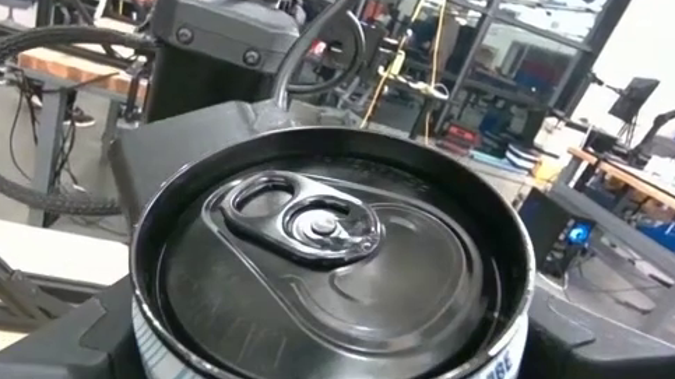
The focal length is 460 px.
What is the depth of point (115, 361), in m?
0.06
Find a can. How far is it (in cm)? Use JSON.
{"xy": [336, 267], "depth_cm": 7.1}
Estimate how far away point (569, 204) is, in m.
3.06
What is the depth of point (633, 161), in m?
3.02
